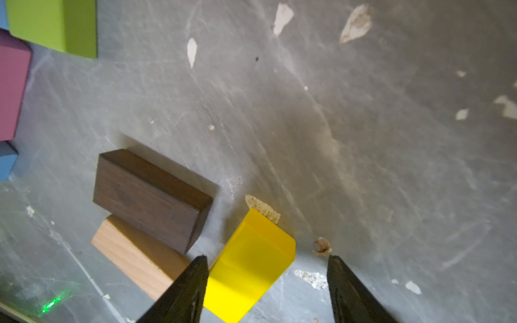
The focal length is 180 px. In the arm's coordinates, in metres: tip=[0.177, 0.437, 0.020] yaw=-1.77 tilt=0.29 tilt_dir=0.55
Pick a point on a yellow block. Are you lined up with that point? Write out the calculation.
Yellow block: at (252, 265)
Spot straight below the gripper: (265, 266)
Error right in the image ≈ -0.006 m
Error up in the image ≈ 0.004 m
Image right, in the arm's axes = (cos(yaw), sin(yaw)) = (cos(-1.77), sin(-1.77)) = (-0.198, -0.980)
Image up, in the arm's axes = (-sin(yaw), cos(yaw)) = (0.980, -0.198)
Move = error right × image right + error up × image up = -0.006 × (-0.198, -0.980) + 0.004 × (0.980, -0.198) = (0.005, 0.005) m
Target = tip + move = (0.177, 0.437) + (0.005, 0.005) = (0.182, 0.442) m
Distance to move = √(0.005² + 0.005²) = 0.007 m
Lined up (within 0.02 m)? 0.007 < 0.02, so yes
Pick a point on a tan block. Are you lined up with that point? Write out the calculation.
Tan block: at (134, 255)
Spot straight below the gripper: (265, 266)
Error right in the image ≈ -0.076 m
Error up in the image ≈ -0.002 m
Image right, in the arm's axes = (cos(yaw), sin(yaw)) = (cos(-1.77), sin(-1.77)) = (-0.198, -0.980)
Image up, in the arm's axes = (-sin(yaw), cos(yaw)) = (0.980, -0.198)
Move = error right × image right + error up × image up = -0.076 × (-0.198, -0.980) + (-0.002) × (0.980, -0.198) = (0.013, 0.075) m
Target = tip + move = (0.177, 0.437) + (0.013, 0.075) = (0.190, 0.512) m
Distance to move = √(0.013² + 0.075²) = 0.076 m
Lined up (within 0.02 m)? 0.076 ≥ 0.02, so no
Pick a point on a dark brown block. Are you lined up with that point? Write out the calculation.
Dark brown block: at (151, 196)
Spot straight below the gripper: (265, 266)
Error right in the image ≈ -0.057 m
Error up in the image ≈ 0.034 m
Image right, in the arm's axes = (cos(yaw), sin(yaw)) = (cos(-1.77), sin(-1.77)) = (-0.198, -0.980)
Image up, in the arm's axes = (-sin(yaw), cos(yaw)) = (0.980, -0.198)
Move = error right × image right + error up × image up = -0.057 × (-0.198, -0.980) + 0.034 × (0.980, -0.198) = (0.045, 0.049) m
Target = tip + move = (0.177, 0.437) + (0.045, 0.049) = (0.222, 0.486) m
Distance to move = √(0.045² + 0.049²) = 0.067 m
Lined up (within 0.02 m)? 0.067 ≥ 0.02, so no
